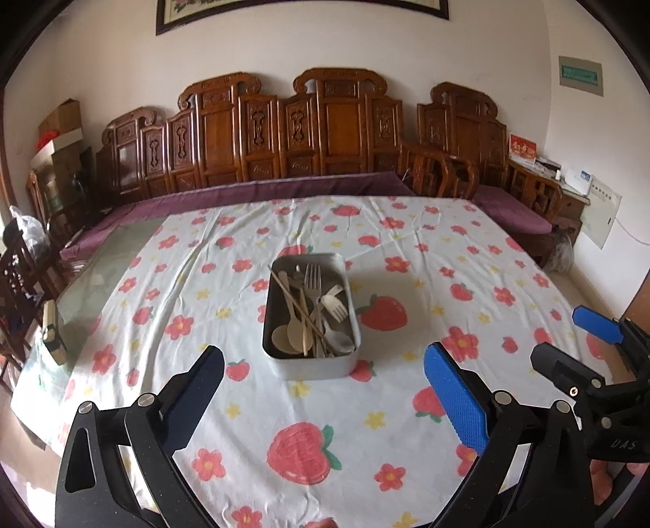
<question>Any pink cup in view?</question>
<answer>no</answer>
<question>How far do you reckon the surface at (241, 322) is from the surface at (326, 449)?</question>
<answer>~0.237 m</answer>
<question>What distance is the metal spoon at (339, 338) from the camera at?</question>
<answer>~0.355 m</answer>
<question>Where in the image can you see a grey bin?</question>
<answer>(310, 363)</answer>
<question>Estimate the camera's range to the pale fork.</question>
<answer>~0.378 m</answer>
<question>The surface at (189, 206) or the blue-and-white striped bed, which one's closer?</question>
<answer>no blue-and-white striped bed visible</answer>
